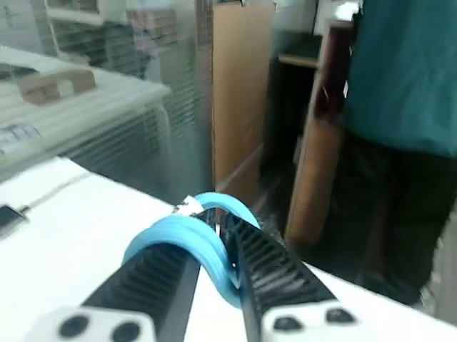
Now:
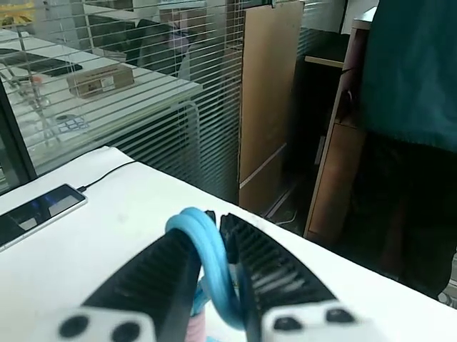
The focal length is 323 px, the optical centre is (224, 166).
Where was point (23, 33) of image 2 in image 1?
out of view
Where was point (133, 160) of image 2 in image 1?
[88, 172]
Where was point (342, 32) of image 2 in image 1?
[315, 31]
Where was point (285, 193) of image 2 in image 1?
[264, 195]
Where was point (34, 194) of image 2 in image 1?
out of view
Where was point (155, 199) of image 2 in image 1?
[115, 215]
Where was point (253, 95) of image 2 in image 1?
[226, 96]
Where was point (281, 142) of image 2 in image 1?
[258, 144]
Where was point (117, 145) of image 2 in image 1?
[74, 155]
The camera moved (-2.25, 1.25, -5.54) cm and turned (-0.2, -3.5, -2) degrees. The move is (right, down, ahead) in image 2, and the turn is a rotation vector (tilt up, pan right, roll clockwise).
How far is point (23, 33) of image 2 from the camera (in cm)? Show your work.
Same point in image 1: out of view, so can't triangulate
Depth ≈ 57.6 cm
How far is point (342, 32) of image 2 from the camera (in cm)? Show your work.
Same point in image 1: (315, 31)
Lens distortion: small
With the camera's turn undone = (315, 31) rotated by (0.2, 3.5, 2) degrees = (342, 31)
Disparity in y = 31 − 32 = -1 px, too small to triangulate
Depth ≈ 184.0 cm
